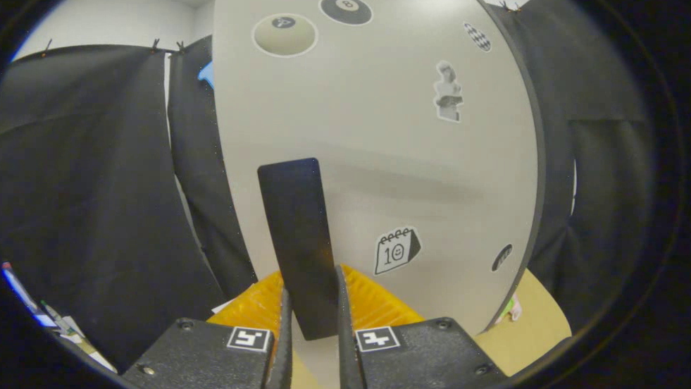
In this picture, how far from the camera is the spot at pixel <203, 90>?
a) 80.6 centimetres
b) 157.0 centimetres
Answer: a
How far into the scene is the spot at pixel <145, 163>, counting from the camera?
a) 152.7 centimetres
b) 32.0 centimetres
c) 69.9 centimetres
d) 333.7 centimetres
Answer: c
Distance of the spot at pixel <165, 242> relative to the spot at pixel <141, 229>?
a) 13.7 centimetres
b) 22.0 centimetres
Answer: a
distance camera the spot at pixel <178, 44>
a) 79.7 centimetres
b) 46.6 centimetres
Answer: a
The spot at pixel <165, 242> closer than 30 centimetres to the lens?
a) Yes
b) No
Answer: b
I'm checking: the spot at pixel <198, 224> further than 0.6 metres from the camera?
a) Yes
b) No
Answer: a
